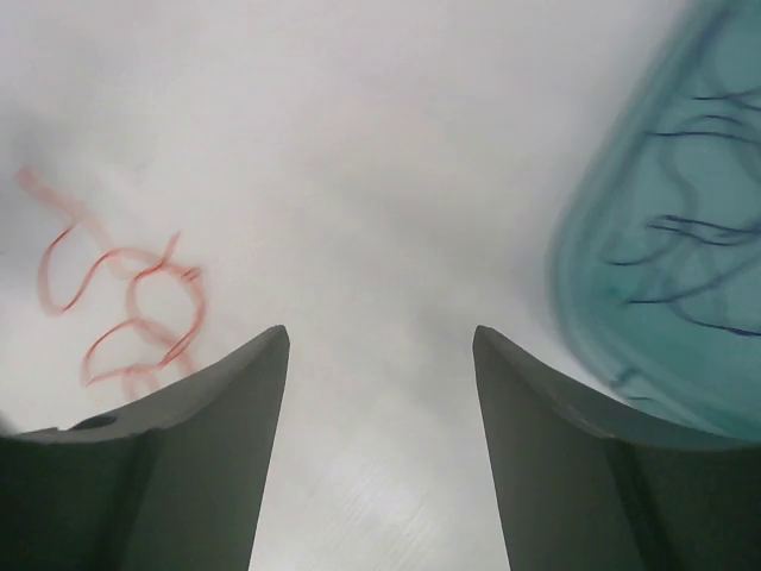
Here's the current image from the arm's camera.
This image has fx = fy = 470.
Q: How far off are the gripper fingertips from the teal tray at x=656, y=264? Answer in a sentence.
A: The teal tray at x=656, y=264 is located 0.280 metres from the end effector's fingertips.
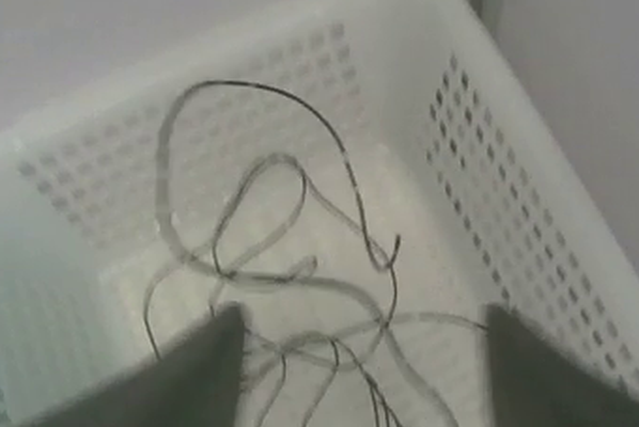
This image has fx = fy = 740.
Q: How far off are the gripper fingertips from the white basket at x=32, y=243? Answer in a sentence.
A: The white basket at x=32, y=243 is located 0.258 metres from the end effector's fingertips.
